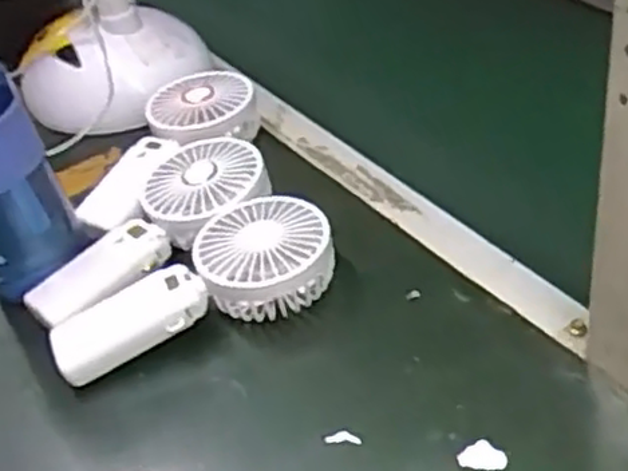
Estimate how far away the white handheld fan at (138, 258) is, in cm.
59.8
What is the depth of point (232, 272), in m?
0.531
